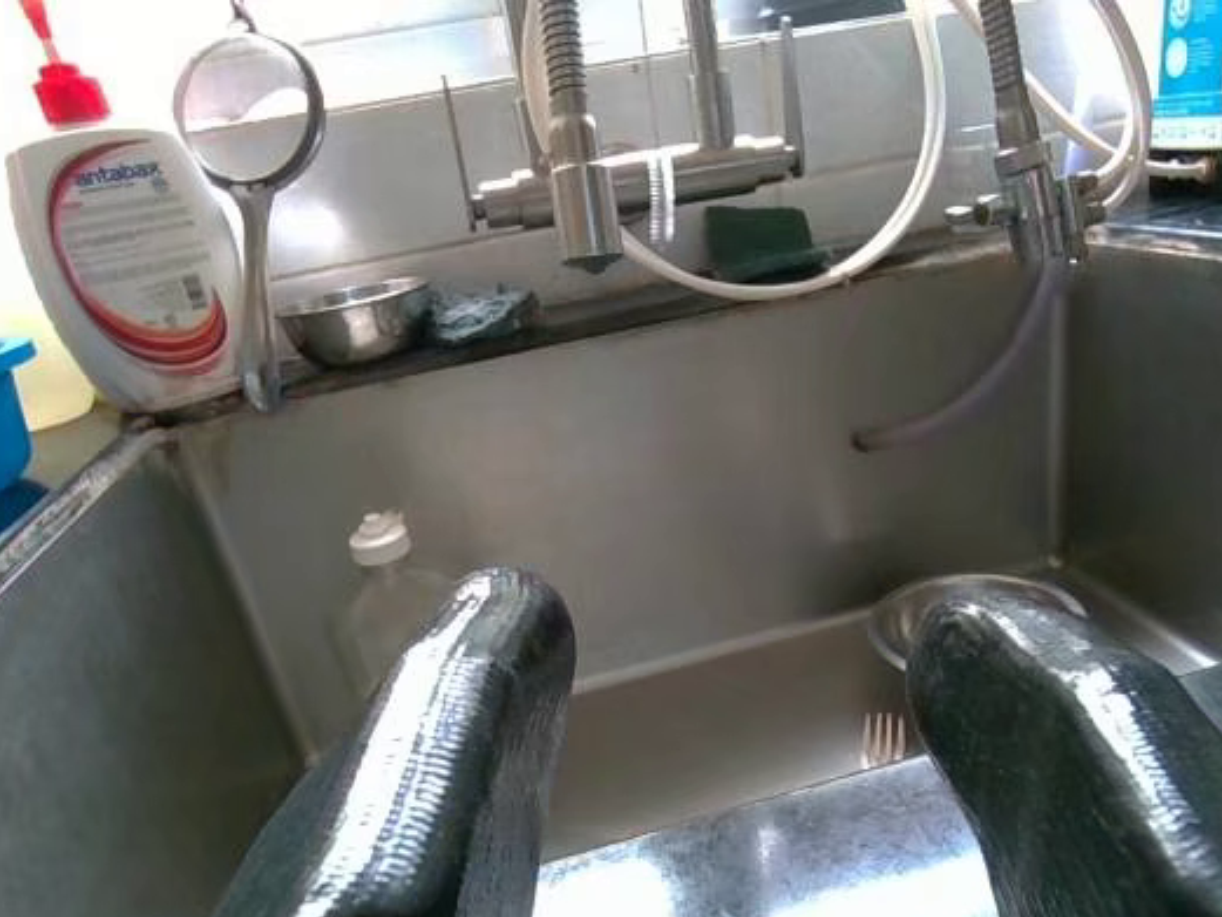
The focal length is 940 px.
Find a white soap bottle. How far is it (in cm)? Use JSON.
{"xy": [125, 235], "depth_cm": 45.2}
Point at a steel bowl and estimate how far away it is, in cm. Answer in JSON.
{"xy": [348, 327], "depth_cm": 49.1}
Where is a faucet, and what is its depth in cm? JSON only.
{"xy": [578, 193], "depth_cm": 32.5}
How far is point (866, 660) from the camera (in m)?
0.587
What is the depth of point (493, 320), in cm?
49.9
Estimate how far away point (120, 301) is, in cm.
45.9
